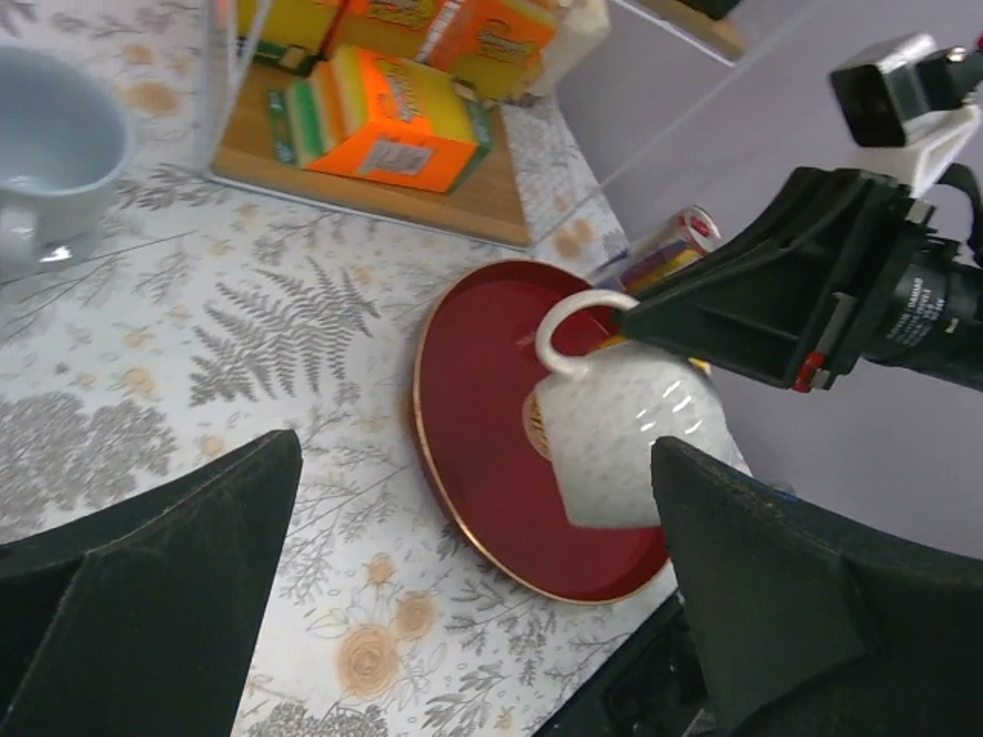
- Is it true that the mug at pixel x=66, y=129 is anywhere but the right half of the image?
- yes
- To keep a tool well away from the handle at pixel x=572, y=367, on which side of the mug should it wait, right or left in the image?
- left
- Would a leftward sideways sweep of the gripper, in the camera's view, be the direction that could clip the handle?
- no
- Plotting raw top-origin pixel (x, y) centers on a standard y-up chart, which point sits nearer the chart's top, the mug or the handle?
- the handle
